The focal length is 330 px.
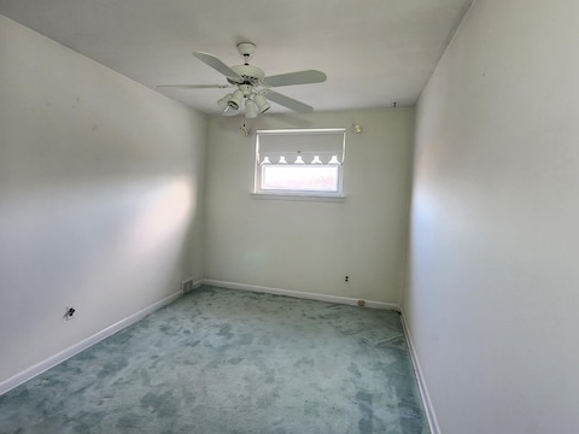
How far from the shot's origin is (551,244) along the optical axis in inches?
35.5

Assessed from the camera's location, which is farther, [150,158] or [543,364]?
[150,158]

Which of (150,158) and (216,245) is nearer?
(150,158)

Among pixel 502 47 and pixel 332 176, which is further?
pixel 332 176

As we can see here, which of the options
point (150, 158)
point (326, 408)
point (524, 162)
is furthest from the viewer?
point (150, 158)

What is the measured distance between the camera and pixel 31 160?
213cm

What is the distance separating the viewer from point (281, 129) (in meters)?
4.26

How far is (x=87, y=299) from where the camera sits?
268cm

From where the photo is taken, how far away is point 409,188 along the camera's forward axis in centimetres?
393

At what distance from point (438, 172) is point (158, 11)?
204 cm

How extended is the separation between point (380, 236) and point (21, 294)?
140 inches

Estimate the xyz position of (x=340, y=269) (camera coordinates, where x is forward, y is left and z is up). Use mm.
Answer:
(4229, -634, -669)

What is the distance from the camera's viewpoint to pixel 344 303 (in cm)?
422

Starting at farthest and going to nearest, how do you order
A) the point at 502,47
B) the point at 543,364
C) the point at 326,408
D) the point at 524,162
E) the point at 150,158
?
the point at 150,158 → the point at 326,408 → the point at 502,47 → the point at 524,162 → the point at 543,364

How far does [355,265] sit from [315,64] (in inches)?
98.1

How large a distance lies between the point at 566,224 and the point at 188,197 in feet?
12.8

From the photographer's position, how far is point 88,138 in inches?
101

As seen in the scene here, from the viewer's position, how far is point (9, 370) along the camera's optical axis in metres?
2.06

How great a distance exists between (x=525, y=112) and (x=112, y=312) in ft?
10.8

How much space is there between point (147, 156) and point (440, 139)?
106 inches

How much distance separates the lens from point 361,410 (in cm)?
219

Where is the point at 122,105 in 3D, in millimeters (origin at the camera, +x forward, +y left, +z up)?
(2915, 1550, 1030)

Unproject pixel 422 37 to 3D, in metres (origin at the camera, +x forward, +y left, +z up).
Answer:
(2.14, -0.83, 1.13)
